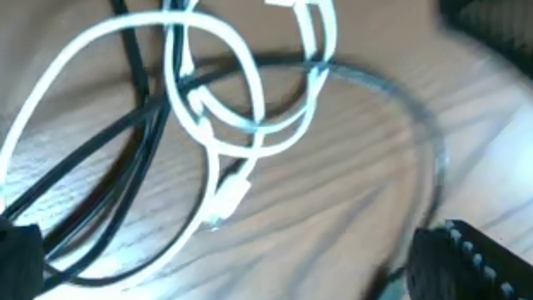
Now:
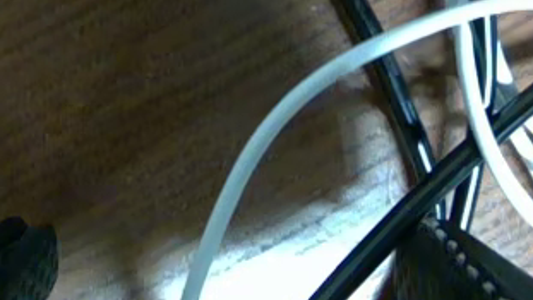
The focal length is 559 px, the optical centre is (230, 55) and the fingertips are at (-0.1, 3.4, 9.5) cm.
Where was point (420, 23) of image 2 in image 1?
[149, 14]
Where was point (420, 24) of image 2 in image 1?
[149, 15]
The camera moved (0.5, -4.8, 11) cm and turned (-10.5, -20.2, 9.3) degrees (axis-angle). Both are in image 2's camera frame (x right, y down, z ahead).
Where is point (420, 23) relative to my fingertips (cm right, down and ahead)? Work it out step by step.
Match in image 1: (149, 14)
Lens distortion: small
Without the rotation = (149, 14) rotated by (10.5, 20.2, -9.3) degrees = (334, -95)
Shift in y = -95 - 23 = -118 px
Pixels from centre = -95 - 55 = -150 px
Depth = (focal length × move down - pixels from centre × move ahead) / shift = (559 × (-4.8) - (-150) × 11) / (-118) = (-2683.2 - (-1650)) / (-118) = -1033.2 / (-118) = 8.8 cm
Right of the camera = (x - centre x) × depth / focal length = (420 - 230) × 8.8 / 559 = 3.0 cm
Down from the camera = (y - centre y) × depth / focal length = (23 - 55) × 8.8 / 559 = -0.5 cm
Offset = (right, down, depth) - fingertips = (3.0, -0.5, 8.8) - (-0.1, 3.4, 9.5) = (3.1, -3.9, -0.7) cm
Between the fingers? no
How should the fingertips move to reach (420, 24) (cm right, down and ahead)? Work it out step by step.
Match in image 1: (149, 15)
Lens distortion: small
Without the rotation = (149, 15) rotated by (10.5, 20.2, -9.3) degrees = (334, -94)
Shift in y = -94 - 24 = -118 px
Pixels from centre = -94 - 55 = -149 px
Depth = (focal length × move down - pixels from centre × move ahead) / shift = (559 × (-4.8) - (-149) × 11) / (-118) = (-2683.2 - (-1639)) / (-118) = -1044.2 / (-118) = 8.8 cm
Right of the camera = (x - centre x) × depth / focal length = (420 - 230) × 8.8 / 559 = 3.0 cm
Down from the camera = (y - centre y) × depth / focal length = (24 - 55) × 8.8 / 559 = -0.5 cm
Offset = (right, down, depth) - fingertips = (3.0, -0.5, 8.8) - (-0.1, 3.4, 9.5) = (3.1, -3.9, -0.7) cm
Between the fingers? no
